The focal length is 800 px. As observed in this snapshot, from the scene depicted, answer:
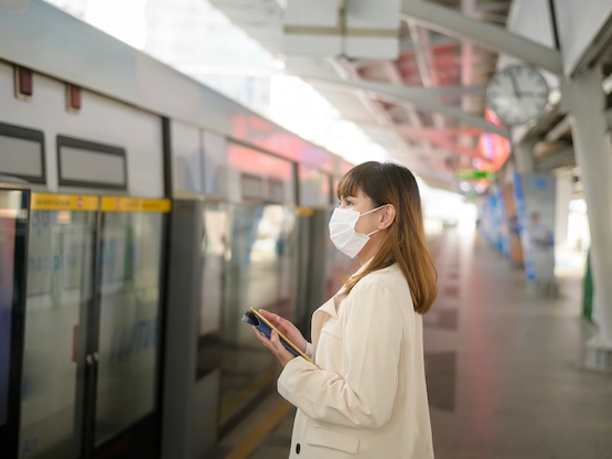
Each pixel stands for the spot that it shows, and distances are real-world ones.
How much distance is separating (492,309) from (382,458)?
42.6 feet

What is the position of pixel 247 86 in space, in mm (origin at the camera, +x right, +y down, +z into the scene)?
(-847, -2069, 11554)

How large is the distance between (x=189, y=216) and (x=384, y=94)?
45.7 ft

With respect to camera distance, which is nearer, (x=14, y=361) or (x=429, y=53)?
(x=14, y=361)

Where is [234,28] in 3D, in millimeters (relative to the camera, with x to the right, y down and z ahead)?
(-1319, -3705, 14682)

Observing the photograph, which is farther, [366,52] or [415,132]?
[415,132]

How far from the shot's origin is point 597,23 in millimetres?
7059

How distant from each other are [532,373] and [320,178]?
432 centimetres

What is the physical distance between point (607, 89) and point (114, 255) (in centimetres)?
1135

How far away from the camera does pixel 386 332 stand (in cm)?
216

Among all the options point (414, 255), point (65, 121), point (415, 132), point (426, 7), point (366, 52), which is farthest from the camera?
point (415, 132)

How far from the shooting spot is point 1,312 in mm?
3011

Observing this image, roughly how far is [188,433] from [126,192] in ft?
5.24

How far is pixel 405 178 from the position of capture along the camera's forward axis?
7.93ft

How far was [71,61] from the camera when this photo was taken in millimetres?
3954

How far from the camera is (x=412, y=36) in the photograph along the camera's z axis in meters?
19.0

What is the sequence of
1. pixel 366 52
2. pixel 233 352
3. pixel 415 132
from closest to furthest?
pixel 233 352 → pixel 366 52 → pixel 415 132

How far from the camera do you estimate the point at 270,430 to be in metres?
6.26

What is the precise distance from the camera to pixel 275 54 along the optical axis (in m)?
16.7

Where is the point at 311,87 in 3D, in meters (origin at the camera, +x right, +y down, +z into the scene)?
(0.15, -3.93, 22.08)

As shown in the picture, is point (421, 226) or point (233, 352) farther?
point (233, 352)

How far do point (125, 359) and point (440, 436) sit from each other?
8.75 ft

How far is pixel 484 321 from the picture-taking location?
13.0 metres
